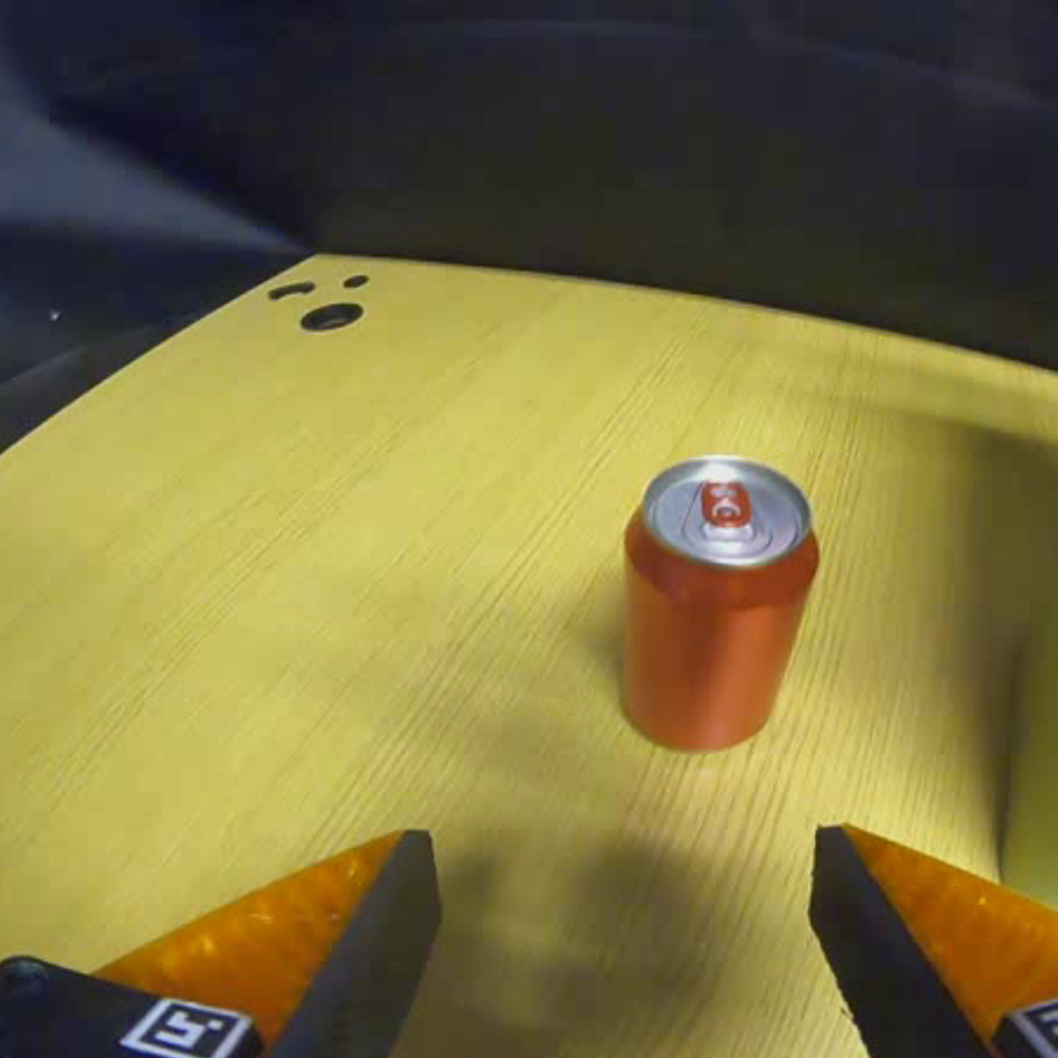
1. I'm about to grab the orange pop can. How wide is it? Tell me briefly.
The width of the orange pop can is 2.2 inches.
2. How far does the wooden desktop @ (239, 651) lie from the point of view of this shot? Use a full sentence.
The wooden desktop appears at a camera distance of 12.7 inches.
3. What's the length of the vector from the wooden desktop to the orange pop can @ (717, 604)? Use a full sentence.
The actual distance between the wooden desktop and the orange pop can is close to 9.1 inches.
